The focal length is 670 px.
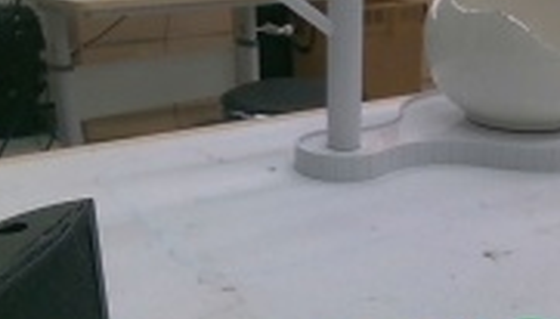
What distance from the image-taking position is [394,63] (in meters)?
1.924

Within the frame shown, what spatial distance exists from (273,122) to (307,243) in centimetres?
22.6

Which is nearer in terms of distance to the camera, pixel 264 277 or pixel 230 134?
pixel 264 277

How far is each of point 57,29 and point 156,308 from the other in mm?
1767

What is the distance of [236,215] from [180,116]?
185.5 cm

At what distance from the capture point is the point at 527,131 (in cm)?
42.7

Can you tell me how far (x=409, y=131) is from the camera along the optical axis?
1.433 ft

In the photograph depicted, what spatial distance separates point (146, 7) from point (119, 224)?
1.168 m

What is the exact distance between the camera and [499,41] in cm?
38.8

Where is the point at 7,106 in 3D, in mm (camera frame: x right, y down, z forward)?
(-885, -169, 2336)

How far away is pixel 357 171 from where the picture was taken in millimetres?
393

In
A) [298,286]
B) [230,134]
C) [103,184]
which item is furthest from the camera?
[230,134]

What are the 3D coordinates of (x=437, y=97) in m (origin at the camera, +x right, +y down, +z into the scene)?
(0.126, -0.049, 0.527)

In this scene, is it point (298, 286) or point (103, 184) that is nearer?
point (298, 286)

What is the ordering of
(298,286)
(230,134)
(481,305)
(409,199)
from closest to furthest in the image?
1. (481,305)
2. (298,286)
3. (409,199)
4. (230,134)

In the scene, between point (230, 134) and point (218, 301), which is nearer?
point (218, 301)

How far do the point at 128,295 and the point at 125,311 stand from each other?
0.012 metres

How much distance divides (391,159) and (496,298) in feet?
0.526

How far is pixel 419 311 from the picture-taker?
0.250m

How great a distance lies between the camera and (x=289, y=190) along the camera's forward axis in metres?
0.378

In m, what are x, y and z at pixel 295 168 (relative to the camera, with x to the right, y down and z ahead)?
(0.011, 0.006, 0.416)

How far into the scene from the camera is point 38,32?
233.7 centimetres

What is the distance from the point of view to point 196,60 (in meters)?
2.147
